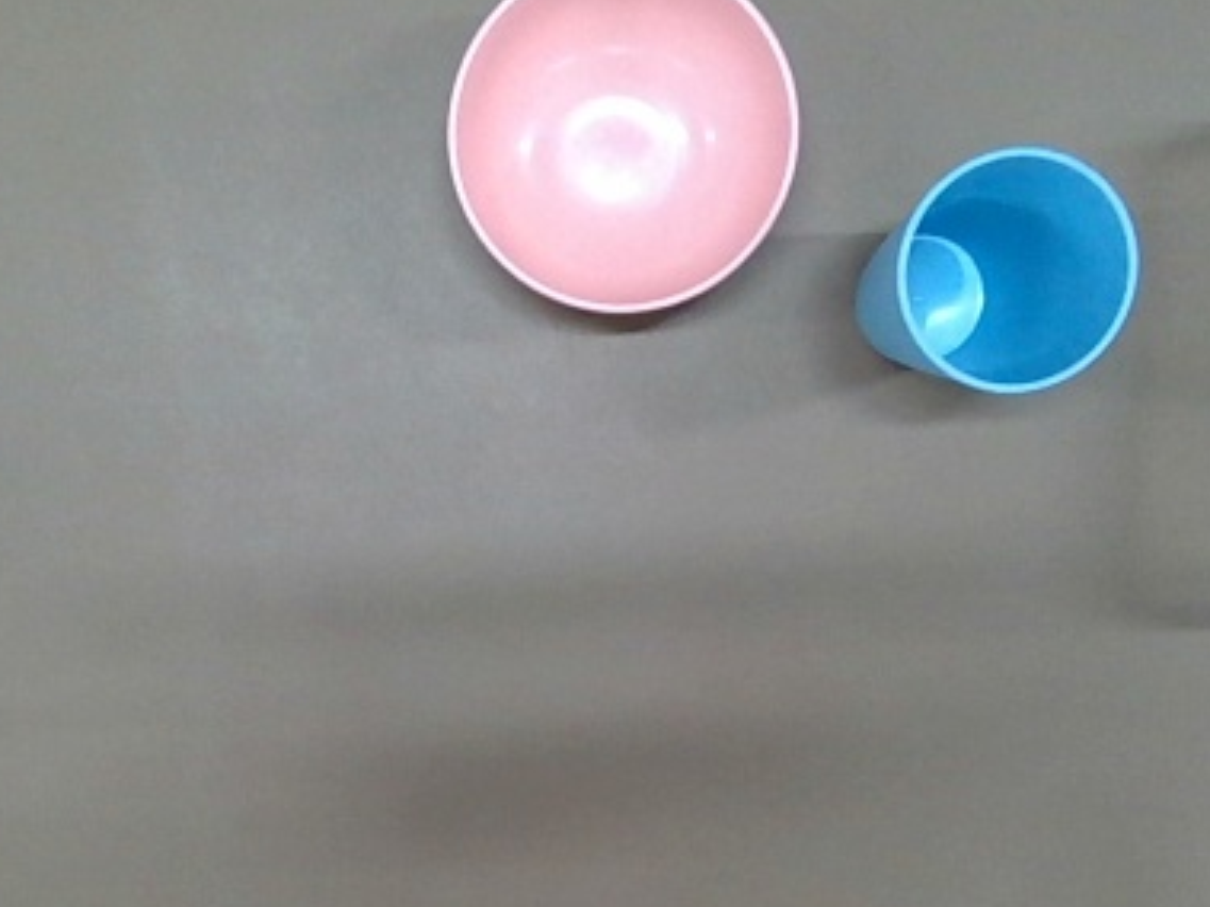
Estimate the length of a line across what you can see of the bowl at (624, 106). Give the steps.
Real size ≈ 13.7 cm
Opposite edges: (448, 130), (796, 130)
Apparent size = 796 - 448 = 348 px
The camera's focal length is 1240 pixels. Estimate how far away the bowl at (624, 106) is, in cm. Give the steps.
Depth = focal length * real size / apparent size = 1240 * 13.7 / 348 = 48.8 cm
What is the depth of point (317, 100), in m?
0.529
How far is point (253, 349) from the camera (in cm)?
54.6
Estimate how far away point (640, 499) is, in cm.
55.0
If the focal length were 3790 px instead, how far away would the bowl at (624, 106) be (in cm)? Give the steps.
Depth = focal length * real size / apparent size = 3790 * 13.7 / 348 = 149.2 cm
